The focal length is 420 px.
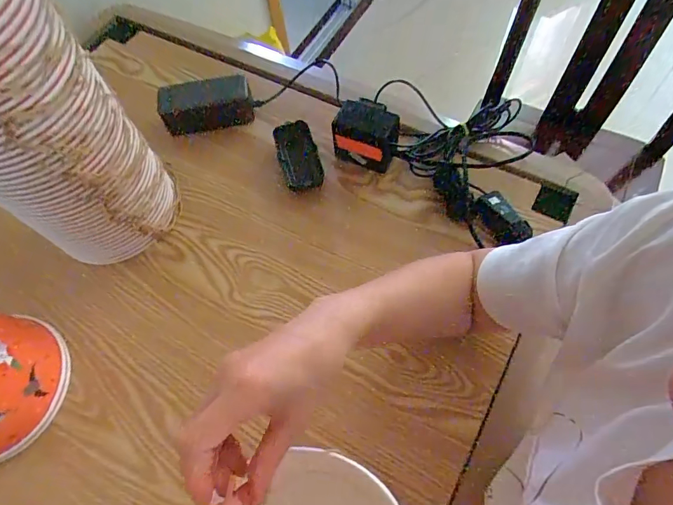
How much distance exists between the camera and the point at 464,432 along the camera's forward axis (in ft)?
1.439

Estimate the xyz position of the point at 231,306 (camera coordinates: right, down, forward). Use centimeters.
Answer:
(-12.8, 6.5, 51.0)

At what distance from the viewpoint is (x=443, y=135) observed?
0.581m

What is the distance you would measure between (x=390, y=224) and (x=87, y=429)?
417 millimetres

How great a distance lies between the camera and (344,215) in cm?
56.2

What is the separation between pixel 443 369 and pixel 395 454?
0.324 feet

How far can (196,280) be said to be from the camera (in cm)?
52.5

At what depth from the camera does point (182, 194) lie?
0.575 metres

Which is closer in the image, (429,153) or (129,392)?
(129,392)

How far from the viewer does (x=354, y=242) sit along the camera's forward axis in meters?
0.554

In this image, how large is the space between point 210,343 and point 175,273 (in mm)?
106

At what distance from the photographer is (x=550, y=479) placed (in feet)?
1.028

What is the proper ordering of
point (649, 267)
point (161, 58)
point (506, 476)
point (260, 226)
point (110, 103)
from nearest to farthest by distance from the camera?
point (649, 267), point (506, 476), point (110, 103), point (260, 226), point (161, 58)

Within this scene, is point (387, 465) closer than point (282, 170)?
Yes

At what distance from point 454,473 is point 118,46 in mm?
807

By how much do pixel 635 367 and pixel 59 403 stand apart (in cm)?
53.6

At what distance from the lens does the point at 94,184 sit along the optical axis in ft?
1.386

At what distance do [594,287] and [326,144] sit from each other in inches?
15.35

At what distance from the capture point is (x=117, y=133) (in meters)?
0.432

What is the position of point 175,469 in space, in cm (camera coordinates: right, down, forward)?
(-16.3, 21.9, 42.7)

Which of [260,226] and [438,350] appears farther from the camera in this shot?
[260,226]

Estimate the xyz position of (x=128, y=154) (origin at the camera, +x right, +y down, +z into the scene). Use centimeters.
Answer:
(-22.5, -10.6, 45.4)

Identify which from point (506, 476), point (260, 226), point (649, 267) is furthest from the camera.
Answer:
point (260, 226)
